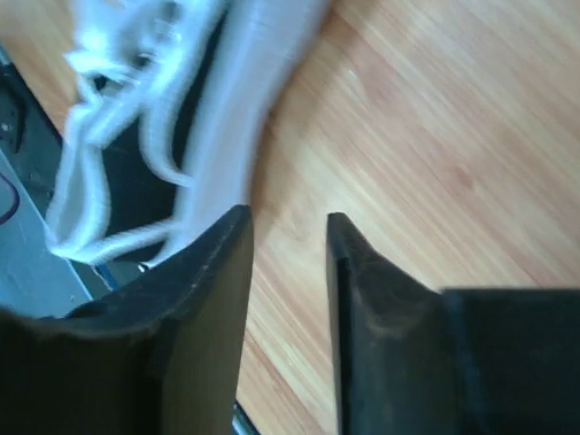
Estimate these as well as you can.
How much lateral travel brings the tool tip in line with the shoe?
1: 1.5in right
2: 1.5in left
2: 1.5in left
